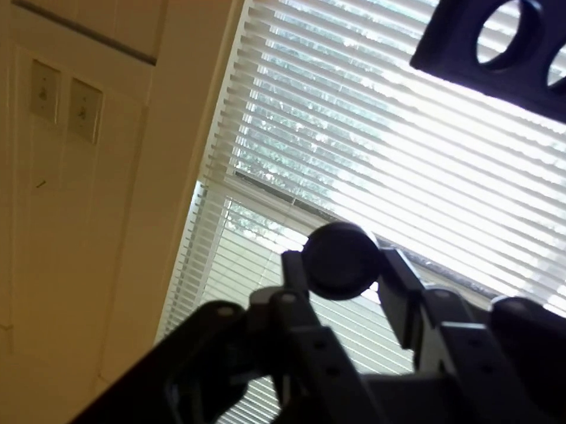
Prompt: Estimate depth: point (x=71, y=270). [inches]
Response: It's roughly 39.9 inches from the lens.

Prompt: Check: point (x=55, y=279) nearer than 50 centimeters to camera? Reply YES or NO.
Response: NO.

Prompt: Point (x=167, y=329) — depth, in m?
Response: That's 1.030 meters.

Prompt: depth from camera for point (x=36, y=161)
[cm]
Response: Roughly 91.0 centimeters from the viewpoint.

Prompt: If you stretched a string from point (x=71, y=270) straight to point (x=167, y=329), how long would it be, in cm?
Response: About 27.0 centimeters.

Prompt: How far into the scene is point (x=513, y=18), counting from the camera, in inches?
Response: Approximately 21.6 inches.

